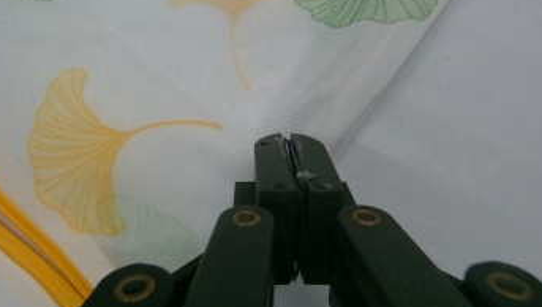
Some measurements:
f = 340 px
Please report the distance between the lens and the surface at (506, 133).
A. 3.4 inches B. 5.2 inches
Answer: B. 5.2 inches
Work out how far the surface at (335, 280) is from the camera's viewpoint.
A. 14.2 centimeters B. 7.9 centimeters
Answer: B. 7.9 centimeters
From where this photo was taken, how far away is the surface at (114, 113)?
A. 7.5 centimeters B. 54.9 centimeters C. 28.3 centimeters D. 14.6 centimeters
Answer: D. 14.6 centimeters
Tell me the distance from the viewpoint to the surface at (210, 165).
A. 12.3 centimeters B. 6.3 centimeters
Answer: A. 12.3 centimeters
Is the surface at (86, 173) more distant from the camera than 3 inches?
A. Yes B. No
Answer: A. Yes
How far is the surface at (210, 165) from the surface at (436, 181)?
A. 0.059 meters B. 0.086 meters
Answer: B. 0.086 meters
